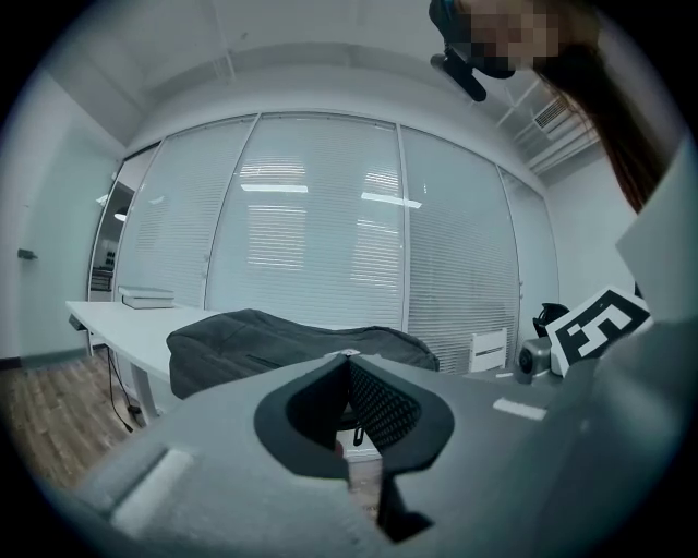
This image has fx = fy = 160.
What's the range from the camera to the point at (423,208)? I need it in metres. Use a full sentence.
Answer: The distance between the lens and the point at (423,208) is 0.985 metres.
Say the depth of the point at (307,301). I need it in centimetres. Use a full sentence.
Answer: Relative to the camera, the point at (307,301) sits at a depth of 83.2 centimetres.
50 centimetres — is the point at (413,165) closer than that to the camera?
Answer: No
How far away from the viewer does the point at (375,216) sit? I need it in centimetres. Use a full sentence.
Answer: Measured from the camera, the point at (375,216) is 93.6 centimetres away.
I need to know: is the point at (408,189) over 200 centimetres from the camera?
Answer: No
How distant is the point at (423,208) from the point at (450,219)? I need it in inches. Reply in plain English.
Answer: Straight-line distance, the point at (450,219) to the point at (423,208): 8.9 inches.
